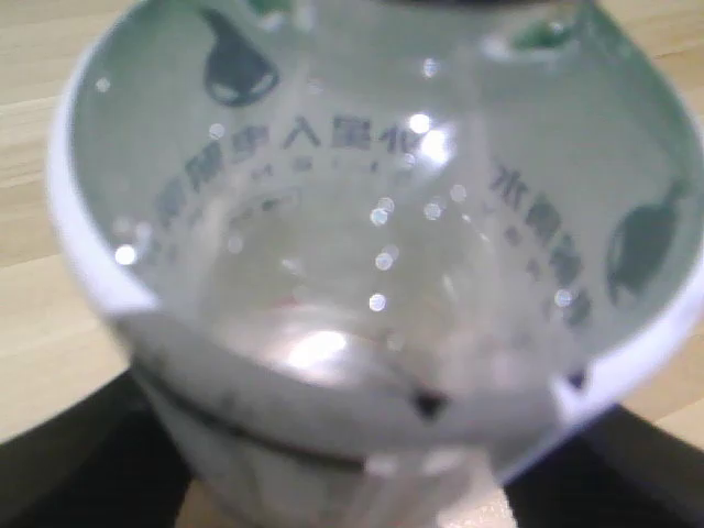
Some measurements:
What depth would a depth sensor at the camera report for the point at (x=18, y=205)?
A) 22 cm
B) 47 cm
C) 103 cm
A) 22 cm
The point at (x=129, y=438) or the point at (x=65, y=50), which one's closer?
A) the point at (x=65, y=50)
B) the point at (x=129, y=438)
B) the point at (x=129, y=438)
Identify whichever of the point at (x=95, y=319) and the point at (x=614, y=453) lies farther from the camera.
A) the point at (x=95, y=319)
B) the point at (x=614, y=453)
A) the point at (x=95, y=319)
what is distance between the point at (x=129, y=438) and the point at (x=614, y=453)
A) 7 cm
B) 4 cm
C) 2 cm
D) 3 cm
A) 7 cm
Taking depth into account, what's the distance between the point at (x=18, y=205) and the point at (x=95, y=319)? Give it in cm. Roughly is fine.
6 cm
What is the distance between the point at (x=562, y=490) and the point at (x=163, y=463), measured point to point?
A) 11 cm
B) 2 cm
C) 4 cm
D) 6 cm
D) 6 cm
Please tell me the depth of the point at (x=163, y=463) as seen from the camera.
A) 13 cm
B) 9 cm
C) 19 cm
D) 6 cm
B) 9 cm
